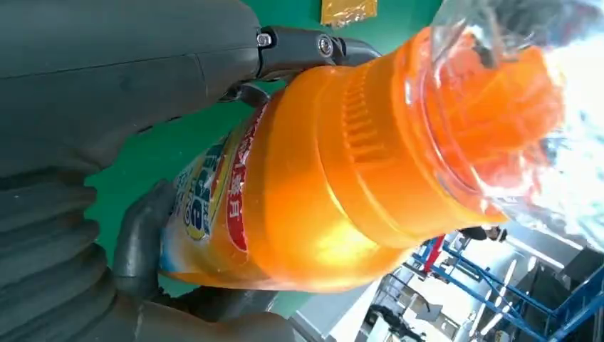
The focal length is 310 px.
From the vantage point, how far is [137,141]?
0.262 meters

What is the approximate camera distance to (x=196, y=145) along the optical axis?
12.39 inches

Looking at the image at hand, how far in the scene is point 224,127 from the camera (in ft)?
1.090

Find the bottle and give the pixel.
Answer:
(321, 178)

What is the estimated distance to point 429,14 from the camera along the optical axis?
59.6 cm
